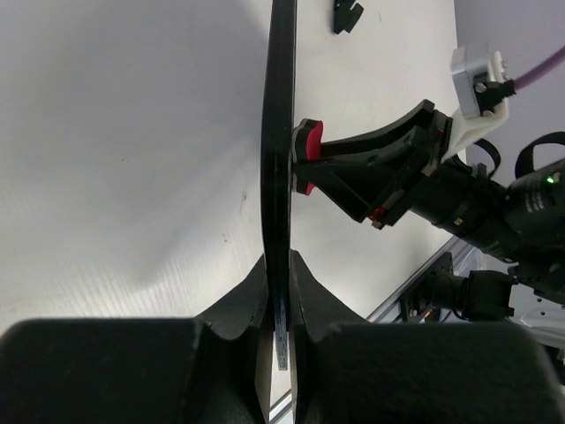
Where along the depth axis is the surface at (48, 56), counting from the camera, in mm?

229 millimetres

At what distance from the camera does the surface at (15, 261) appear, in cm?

22.3 centimetres

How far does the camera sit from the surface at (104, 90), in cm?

25.3 centimetres

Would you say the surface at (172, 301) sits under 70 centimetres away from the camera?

Yes

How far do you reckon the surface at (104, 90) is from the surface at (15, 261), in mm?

133 millimetres

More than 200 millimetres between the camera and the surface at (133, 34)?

Yes

